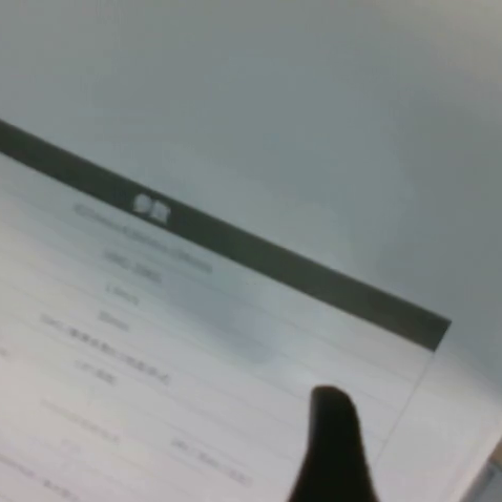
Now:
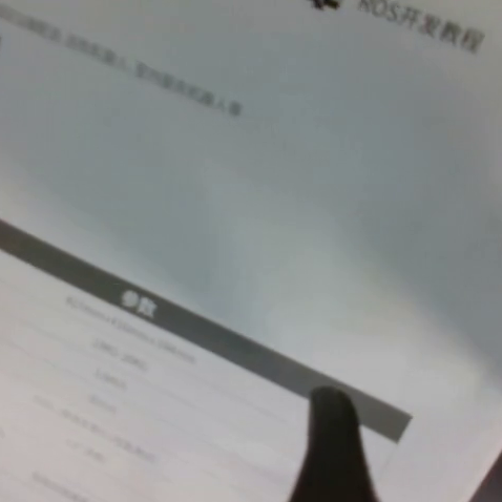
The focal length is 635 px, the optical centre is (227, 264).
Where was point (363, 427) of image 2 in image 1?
[395, 336]
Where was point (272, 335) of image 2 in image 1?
[295, 236]
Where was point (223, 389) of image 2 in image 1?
[240, 299]
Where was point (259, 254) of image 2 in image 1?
[282, 145]
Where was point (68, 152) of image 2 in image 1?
[75, 43]
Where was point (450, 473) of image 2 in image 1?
[493, 383]
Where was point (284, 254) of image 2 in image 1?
[309, 143]
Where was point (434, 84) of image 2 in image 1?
out of view
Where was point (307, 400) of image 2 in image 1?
[332, 308]
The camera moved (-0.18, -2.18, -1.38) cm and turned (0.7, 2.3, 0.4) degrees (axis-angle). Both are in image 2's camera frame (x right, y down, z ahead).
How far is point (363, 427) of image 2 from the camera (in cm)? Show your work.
Same point in image 1: (395, 336)
Lens distortion: small
With the camera's turn undone = (395, 336) rotated by (-0.7, -2.3, -0.4) degrees = (369, 342)
Disparity in y = 342 - 427 = -85 px
Pixels from centre = 342 - 264 = 78 px
Depth = (focal length * move down - pixels from centre * move ahead) / disparity = (635 * (-2.18) - 78 * (-1.38)) / (-85) = (-1384.3 - (-107.64)) / (-85) = -1276.66 / (-85) = 15.0 cm
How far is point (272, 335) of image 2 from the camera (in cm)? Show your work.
Same point in image 1: (295, 236)
Lens distortion: small
With the camera's turn undone = (295, 236) rotated by (-0.7, -2.3, -0.4) degrees = (269, 243)
Disparity in y = 243 - 335 = -92 px
Pixels from centre = 243 - 264 = -21 px
Depth = (focal length * move down - pixels from centre * move ahead) / disparity = (635 * (-2.18) - (-21) * (-1.38)) / (-92) = (-1384.3 - 28.98) / (-92) = -1413.28 / (-92) = 15.4 cm
